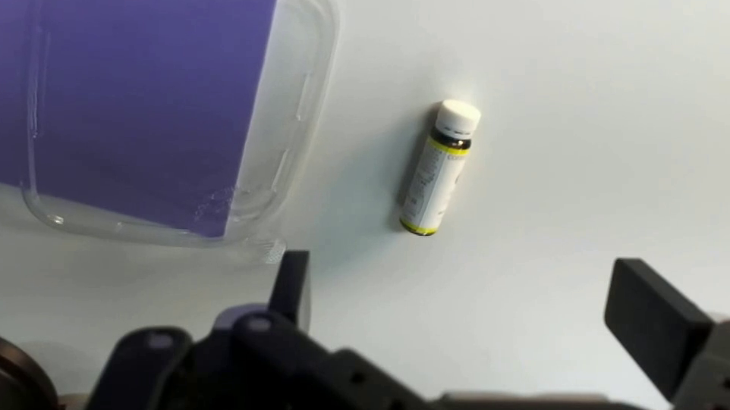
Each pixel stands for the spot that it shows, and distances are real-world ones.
Measure the spot at (x=454, y=333) to the spot at (x=417, y=360), straight line.
3.8 cm
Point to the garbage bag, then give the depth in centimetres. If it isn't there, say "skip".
skip
Give a pixel on the small bottle, and its distance along the optical axis in centimetres. If it isn't there, say "skip".
(x=437, y=170), 31.4 cm
